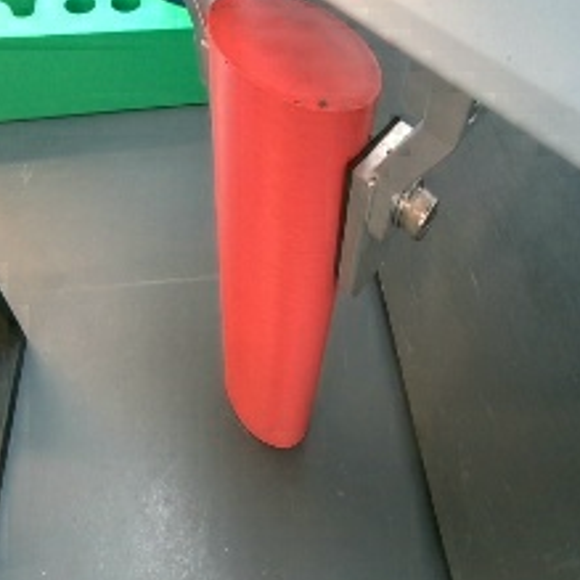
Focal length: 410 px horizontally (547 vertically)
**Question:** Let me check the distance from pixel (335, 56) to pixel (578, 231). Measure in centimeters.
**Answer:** The distance is about 14.4 cm.

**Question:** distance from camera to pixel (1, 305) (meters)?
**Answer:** Pixel (1, 305) sits about 0.198 m away.

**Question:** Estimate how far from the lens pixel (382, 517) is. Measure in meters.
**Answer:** About 0.206 m.

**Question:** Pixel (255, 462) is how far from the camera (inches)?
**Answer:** Close to 8.3 in.

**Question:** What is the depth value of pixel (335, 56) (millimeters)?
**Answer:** Approximately 118 mm.

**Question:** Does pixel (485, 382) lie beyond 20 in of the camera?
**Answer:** Nope

